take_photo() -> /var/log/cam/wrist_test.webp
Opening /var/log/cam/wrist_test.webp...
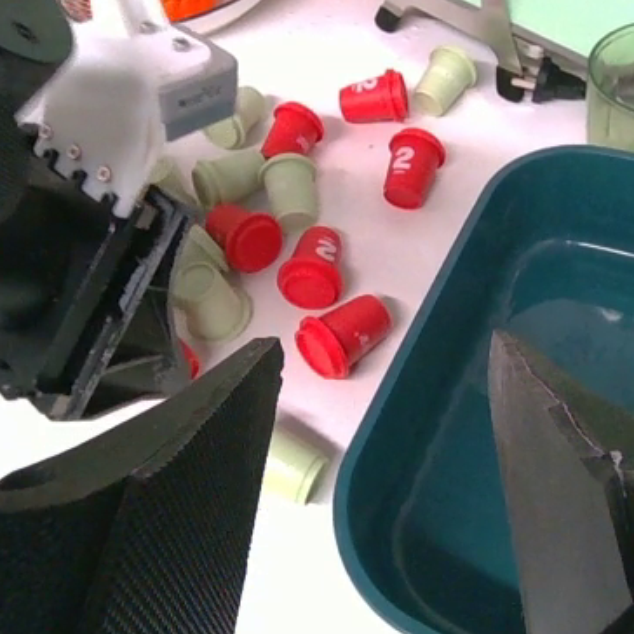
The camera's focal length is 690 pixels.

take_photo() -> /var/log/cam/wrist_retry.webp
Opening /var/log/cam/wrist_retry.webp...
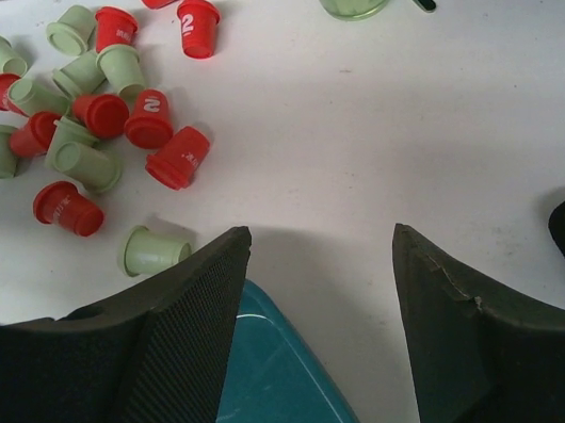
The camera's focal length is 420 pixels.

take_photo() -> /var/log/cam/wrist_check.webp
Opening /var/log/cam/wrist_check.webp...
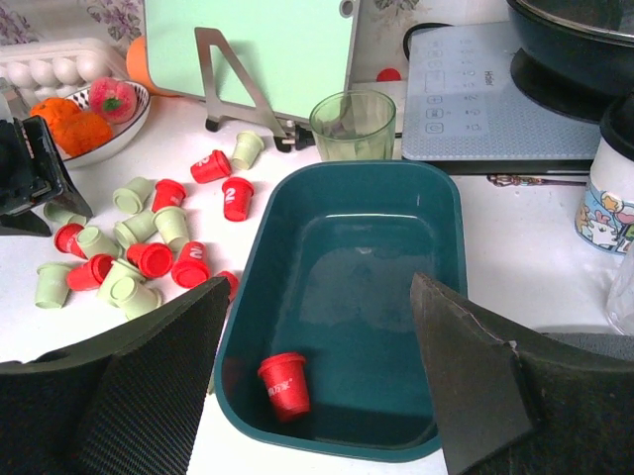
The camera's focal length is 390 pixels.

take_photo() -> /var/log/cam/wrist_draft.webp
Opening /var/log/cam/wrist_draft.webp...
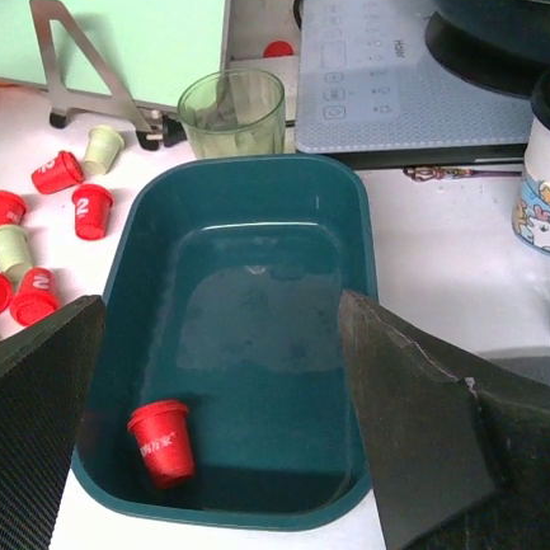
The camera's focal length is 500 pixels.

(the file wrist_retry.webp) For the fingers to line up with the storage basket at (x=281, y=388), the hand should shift 1.8cm left.
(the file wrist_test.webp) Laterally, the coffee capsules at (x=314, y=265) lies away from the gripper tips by 3.2cm left.
